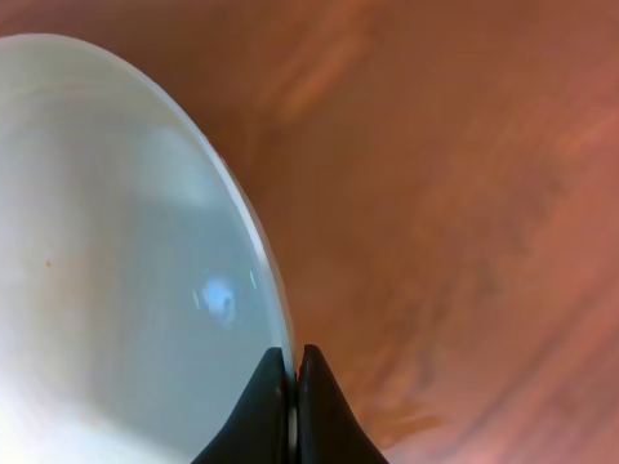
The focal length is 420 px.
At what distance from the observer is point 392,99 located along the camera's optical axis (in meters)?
0.314

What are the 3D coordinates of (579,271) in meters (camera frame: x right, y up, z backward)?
(0.180, -0.026, -0.287)

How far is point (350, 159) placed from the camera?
301mm

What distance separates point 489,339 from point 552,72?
20.9 cm

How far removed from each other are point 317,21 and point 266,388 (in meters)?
0.321

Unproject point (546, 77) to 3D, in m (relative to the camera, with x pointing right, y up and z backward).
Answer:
(0.179, 0.117, -0.323)

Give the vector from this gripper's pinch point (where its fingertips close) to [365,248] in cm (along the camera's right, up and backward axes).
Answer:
(4.3, 2.4, -19.0)

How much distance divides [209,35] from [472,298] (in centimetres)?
27.4

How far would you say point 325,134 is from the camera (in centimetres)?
30.5

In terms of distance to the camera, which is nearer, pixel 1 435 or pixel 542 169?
pixel 1 435

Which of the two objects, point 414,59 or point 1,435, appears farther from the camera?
point 414,59

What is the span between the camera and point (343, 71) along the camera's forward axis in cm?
31.9

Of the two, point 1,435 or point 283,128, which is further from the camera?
point 283,128

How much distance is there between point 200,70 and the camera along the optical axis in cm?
31.4

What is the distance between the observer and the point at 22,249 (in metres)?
0.162

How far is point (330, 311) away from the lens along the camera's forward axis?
273 millimetres

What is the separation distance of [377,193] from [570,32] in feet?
0.676

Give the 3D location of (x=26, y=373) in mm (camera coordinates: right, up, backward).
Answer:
(-116, -58, -164)

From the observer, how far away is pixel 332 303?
27.5cm

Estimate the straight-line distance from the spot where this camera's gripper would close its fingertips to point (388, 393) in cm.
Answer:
18.8

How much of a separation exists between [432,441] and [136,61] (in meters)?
0.337

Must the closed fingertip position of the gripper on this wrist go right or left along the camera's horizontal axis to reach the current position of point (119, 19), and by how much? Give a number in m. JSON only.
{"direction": "left", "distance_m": 0.146}

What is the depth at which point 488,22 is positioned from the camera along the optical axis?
0.335m

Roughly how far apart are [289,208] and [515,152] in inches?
6.59

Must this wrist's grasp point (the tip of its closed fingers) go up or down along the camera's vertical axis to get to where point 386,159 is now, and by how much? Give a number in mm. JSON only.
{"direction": "up", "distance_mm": 87}
